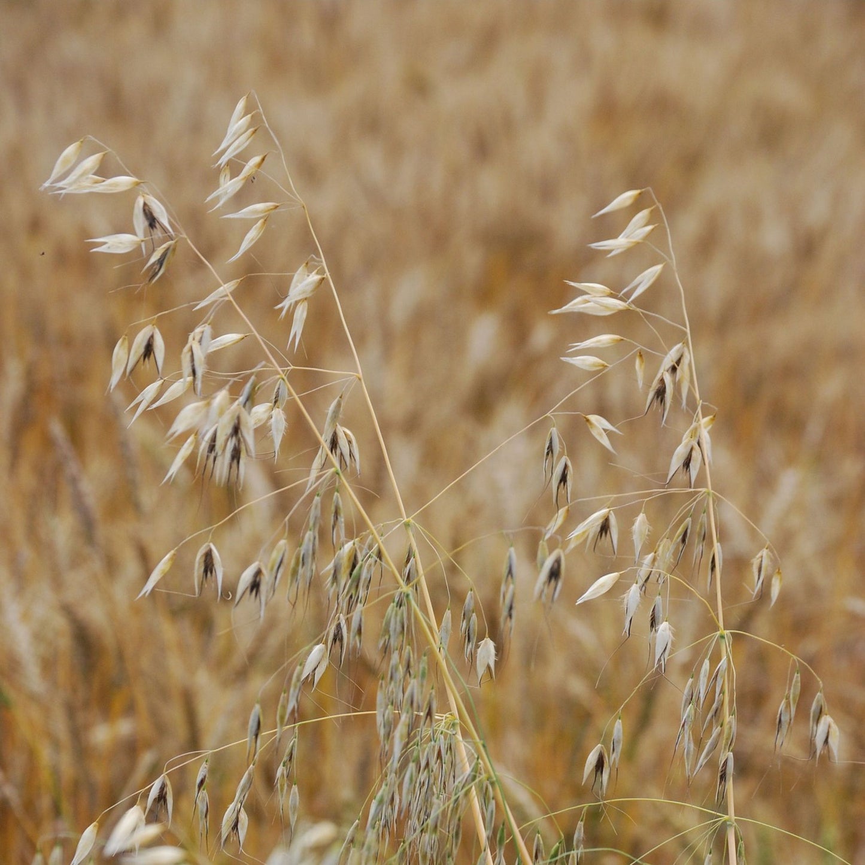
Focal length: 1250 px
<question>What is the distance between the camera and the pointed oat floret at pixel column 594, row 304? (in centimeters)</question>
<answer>Estimated at 38.6 cm.</answer>
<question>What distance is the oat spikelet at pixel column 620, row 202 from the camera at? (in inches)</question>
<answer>Estimated at 16.7 in.</answer>
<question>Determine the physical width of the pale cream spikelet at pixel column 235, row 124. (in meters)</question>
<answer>That'd be about 0.006 m.</answer>
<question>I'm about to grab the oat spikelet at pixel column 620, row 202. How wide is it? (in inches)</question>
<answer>Close to 0.2 in.</answer>
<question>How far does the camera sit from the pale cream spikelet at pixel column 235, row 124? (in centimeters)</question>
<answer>39.6 cm, roughly.</answer>
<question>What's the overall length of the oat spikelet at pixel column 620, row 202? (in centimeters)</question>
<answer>Around 1.9 cm, longest side.</answer>
